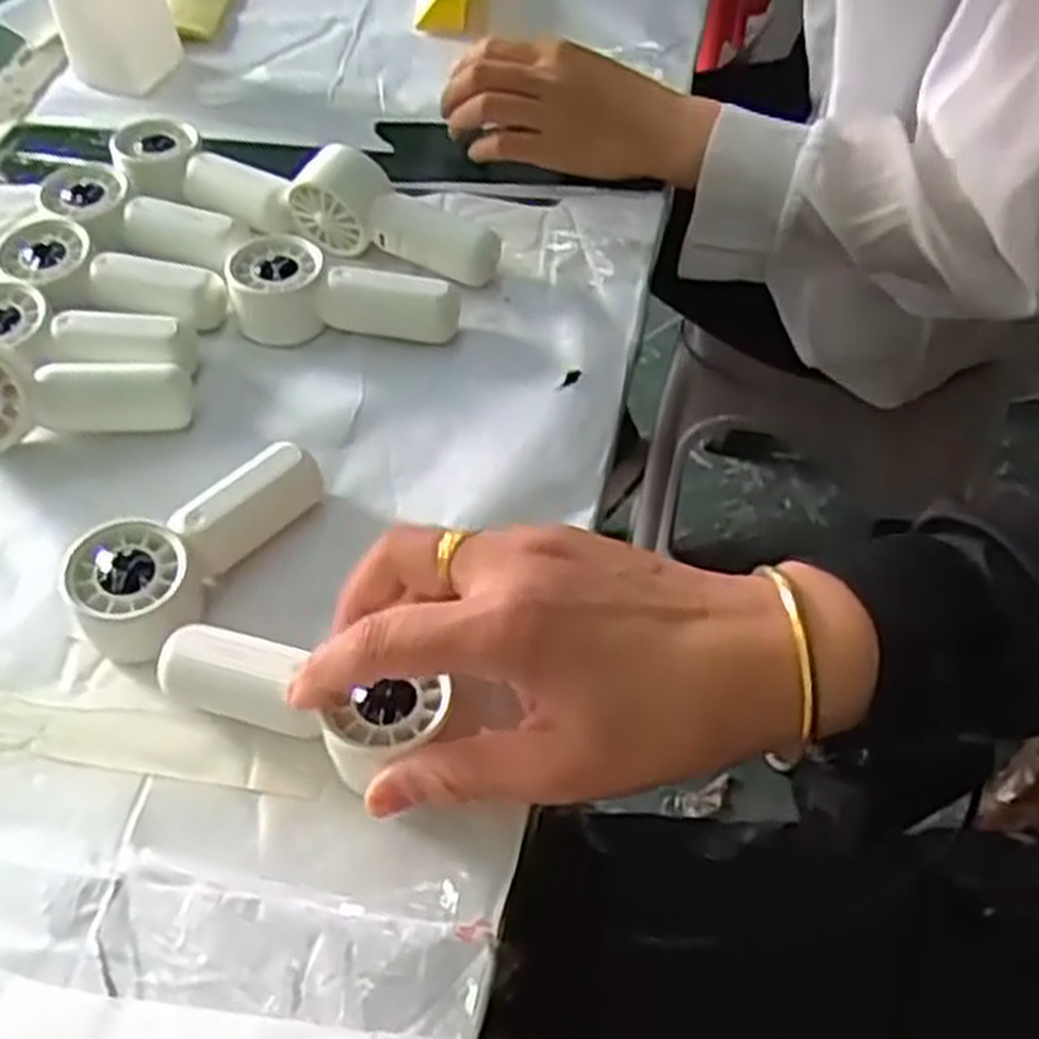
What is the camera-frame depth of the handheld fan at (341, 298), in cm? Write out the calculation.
Edge pixels: (227, 290), (457, 292)
Real span parallel to the image plane ≈ 11.1 cm
Span in pixels = √((457 − 227)² + (292 − 290)²) = 230 px
Focal length ≈ 1040 px
Depth = focal length × real span / span in pixels = 1040 × 11.1 / 230 = 50.2 cm
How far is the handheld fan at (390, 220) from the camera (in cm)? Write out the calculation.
Edge pixels: (298, 173), (484, 286)
Real span parallel to the image plane ≈ 11.3 cm
Span in pixels = √((484 − 298)² + (286 − 173)²) = 218 px
Depth = focal length × real span / span in pixels = 1040 × 11.3 / 218 = 53.9 cm
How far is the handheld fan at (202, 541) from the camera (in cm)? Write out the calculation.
Edge pixels: (87, 638), (297, 444)
Real span parallel to the image plane ≈ 11.4 cm
Span in pixels = √((297 − 87)² + (638 − 444)²) = 286 px
Depth = focal length × real span / span in pixels = 1040 × 11.4 / 286 = 41.5 cm
